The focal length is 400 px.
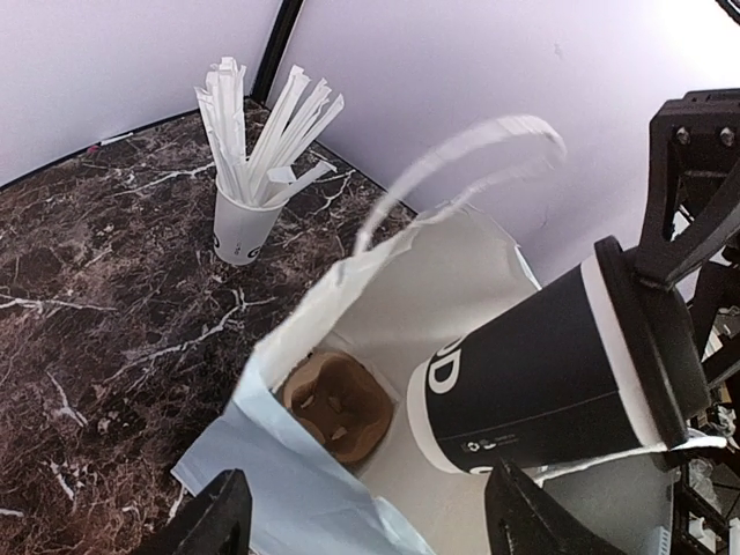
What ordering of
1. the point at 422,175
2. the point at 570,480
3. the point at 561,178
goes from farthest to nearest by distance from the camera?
the point at 422,175
the point at 561,178
the point at 570,480

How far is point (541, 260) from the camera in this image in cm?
73.1

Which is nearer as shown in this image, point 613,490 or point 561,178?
point 613,490

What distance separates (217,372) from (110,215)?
10.39 inches

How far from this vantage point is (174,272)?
444mm

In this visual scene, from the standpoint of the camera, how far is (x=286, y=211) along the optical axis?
596 millimetres

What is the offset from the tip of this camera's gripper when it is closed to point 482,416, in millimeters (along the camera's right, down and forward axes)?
(43, -3, 45)

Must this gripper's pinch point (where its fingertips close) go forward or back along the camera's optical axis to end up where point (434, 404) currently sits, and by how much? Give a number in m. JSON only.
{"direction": "forward", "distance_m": 0.067}

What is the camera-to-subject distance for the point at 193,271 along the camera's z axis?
459mm

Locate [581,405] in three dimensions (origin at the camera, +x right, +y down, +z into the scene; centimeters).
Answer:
(7.1, 4.1, 11.0)

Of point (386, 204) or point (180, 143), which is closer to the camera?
point (180, 143)

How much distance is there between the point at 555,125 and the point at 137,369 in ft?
2.327

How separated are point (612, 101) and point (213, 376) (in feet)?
2.322

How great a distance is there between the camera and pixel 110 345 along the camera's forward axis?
35.5 centimetres

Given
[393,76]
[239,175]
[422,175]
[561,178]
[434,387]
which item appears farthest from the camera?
[422,175]

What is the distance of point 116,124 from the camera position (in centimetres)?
55.2

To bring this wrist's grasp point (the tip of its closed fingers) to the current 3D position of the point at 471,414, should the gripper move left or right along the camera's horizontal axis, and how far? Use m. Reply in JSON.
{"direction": "right", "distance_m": 0.040}

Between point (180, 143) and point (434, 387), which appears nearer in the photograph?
point (434, 387)

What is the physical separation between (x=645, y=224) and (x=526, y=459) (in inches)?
3.80

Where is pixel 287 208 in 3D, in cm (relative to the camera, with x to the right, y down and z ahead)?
(-11.2, -10.8, 59.8)

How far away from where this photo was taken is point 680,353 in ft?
0.306

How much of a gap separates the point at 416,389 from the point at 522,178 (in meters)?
0.615

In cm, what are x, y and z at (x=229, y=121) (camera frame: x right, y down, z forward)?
(-13.0, -15.6, 36.0)

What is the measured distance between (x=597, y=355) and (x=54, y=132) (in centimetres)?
68.2

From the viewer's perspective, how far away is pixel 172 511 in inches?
11.23

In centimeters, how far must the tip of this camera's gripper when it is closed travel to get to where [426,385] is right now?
8.0

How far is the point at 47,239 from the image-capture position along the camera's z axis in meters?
0.386
